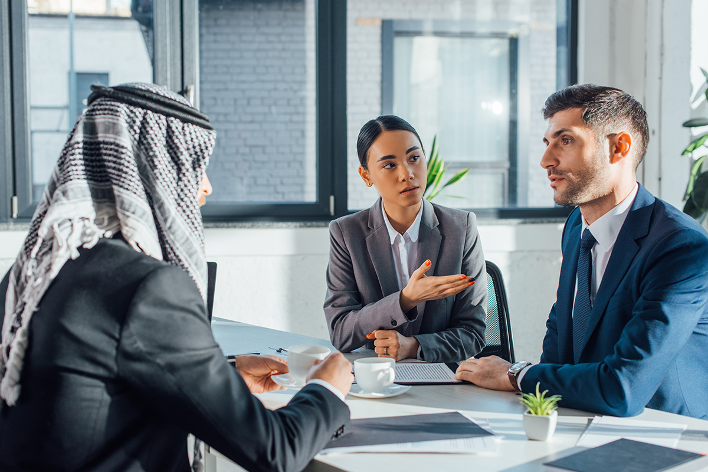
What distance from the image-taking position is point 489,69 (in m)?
4.55

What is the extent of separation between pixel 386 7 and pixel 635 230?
3606mm

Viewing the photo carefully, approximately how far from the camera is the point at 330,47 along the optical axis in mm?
3758

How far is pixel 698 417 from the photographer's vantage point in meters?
1.42

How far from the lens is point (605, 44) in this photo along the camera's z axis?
396 centimetres

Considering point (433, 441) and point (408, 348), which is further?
point (408, 348)

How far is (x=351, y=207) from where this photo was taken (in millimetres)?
4477

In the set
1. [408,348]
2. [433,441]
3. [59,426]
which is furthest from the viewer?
[408,348]

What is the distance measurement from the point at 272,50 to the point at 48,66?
4.52 ft

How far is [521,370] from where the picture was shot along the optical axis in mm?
1406

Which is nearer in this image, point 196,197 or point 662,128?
point 196,197

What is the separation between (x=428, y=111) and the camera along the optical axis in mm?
4688

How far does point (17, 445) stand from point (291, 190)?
3.14 metres

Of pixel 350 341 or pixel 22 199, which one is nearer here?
pixel 350 341

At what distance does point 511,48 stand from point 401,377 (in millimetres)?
3639

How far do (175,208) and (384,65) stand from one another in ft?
12.8

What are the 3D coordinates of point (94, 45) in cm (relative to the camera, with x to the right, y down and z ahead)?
(-155, -114, 359)

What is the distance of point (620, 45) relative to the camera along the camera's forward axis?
3.96m

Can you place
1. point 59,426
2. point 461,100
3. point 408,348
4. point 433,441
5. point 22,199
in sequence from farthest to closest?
point 461,100 → point 22,199 → point 408,348 → point 433,441 → point 59,426

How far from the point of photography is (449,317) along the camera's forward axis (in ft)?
6.82

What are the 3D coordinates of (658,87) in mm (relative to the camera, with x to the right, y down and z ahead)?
(1903, -927, 3750)

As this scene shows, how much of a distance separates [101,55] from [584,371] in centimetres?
336

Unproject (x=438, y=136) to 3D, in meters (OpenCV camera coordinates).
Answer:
(0.65, -0.76, 4.62)
